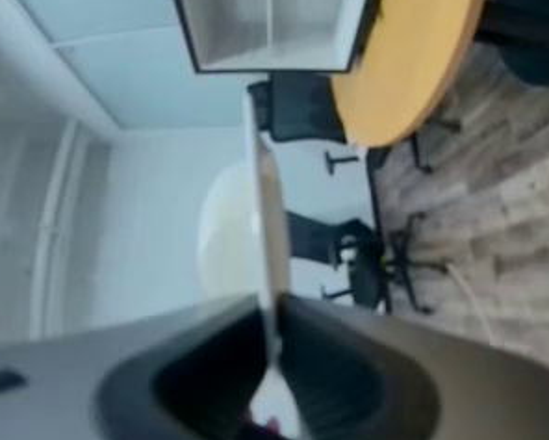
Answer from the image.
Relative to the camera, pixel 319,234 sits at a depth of 177 cm.
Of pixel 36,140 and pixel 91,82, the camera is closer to pixel 91,82.
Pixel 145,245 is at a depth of 221 cm.
